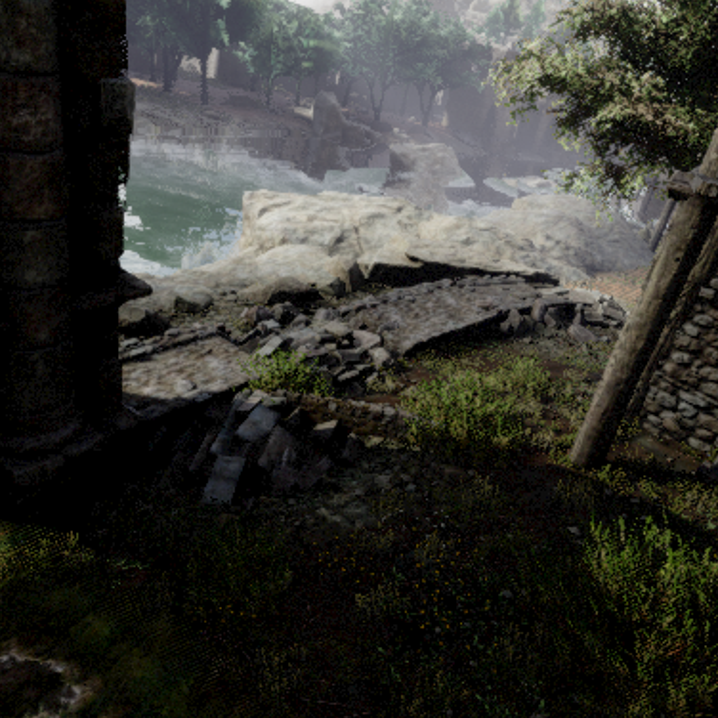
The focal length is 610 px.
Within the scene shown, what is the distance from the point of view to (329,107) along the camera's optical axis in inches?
1884

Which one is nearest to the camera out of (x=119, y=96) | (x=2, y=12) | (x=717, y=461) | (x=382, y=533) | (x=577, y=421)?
(x=2, y=12)

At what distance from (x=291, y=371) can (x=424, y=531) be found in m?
3.50

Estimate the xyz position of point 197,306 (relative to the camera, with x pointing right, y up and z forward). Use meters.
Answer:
(-3.39, 1.19, 13.34)

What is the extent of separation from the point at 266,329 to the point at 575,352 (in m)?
6.83

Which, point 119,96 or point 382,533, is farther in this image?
point 382,533

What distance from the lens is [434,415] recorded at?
8.84 meters

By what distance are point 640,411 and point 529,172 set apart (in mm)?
61975

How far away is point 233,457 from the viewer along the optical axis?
7786mm

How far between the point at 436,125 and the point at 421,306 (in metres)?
62.5

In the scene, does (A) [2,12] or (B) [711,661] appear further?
(B) [711,661]

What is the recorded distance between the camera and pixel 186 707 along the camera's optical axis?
464cm

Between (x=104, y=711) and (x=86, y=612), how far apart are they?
1.01 metres

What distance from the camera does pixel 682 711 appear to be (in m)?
4.88

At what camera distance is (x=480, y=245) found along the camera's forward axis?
20.4m

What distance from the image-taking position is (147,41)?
4779 cm

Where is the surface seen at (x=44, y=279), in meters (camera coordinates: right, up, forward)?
(-2.89, 0.77, 5.91)

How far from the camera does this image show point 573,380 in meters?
11.7

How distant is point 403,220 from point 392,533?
1619 cm

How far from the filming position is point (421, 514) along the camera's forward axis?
23.9 ft

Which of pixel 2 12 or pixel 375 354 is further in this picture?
pixel 375 354

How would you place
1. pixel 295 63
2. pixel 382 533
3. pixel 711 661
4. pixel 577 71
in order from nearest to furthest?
pixel 711 661 → pixel 382 533 → pixel 577 71 → pixel 295 63

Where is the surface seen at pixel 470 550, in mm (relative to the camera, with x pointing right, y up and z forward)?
(1212, -2000, 6650)
